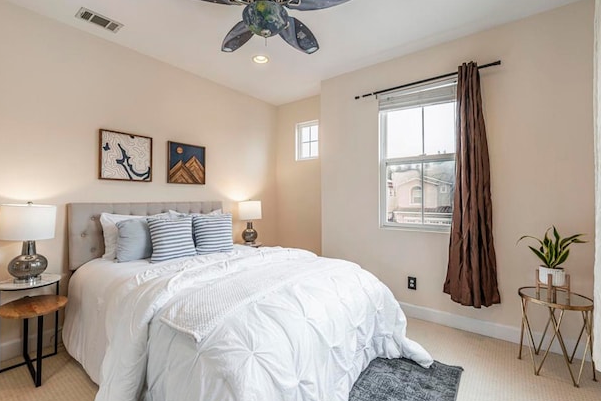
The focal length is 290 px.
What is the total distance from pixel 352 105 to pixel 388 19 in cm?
107

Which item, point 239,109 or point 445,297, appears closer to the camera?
point 445,297

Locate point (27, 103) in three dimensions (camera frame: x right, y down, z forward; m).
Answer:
(-2.21, -0.78, 2.28)

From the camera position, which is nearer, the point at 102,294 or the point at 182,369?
the point at 182,369

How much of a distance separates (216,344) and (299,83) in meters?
3.33

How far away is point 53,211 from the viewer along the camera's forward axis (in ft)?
6.91

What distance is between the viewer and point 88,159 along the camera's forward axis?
2.62 m

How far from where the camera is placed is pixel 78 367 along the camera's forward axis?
2111 mm

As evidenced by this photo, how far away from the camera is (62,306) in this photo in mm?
1996

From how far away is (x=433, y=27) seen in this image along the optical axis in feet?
8.34

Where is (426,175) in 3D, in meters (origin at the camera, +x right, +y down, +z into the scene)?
(1.30, -0.26, 2.97)

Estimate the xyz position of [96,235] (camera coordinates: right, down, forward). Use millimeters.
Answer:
(-1837, 314, 2566)

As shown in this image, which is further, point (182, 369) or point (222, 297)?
point (222, 297)

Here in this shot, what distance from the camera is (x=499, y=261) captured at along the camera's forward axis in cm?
255

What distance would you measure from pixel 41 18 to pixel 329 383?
3470 mm

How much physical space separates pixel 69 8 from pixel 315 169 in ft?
9.85

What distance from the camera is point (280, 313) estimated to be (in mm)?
1390

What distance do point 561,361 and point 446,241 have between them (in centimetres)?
115

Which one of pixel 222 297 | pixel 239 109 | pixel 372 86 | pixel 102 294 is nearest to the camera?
pixel 222 297

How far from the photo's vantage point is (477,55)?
263 cm

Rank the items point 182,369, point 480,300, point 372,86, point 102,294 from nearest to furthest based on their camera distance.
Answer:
1. point 182,369
2. point 102,294
3. point 480,300
4. point 372,86

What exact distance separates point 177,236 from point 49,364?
1273 mm

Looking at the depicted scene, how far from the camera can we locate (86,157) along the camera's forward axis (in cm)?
261
